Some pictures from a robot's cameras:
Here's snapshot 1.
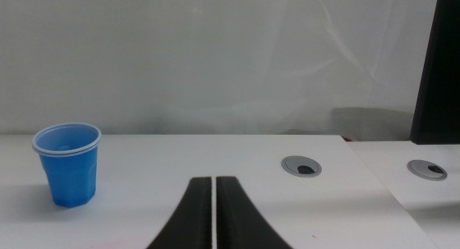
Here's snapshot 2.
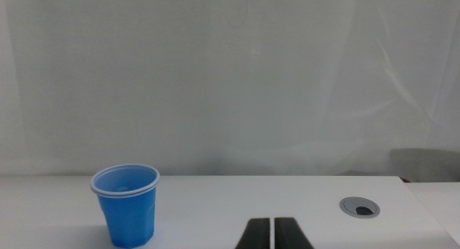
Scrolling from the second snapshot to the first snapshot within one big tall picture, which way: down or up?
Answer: Down
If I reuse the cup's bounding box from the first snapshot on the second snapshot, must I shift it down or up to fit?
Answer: Down
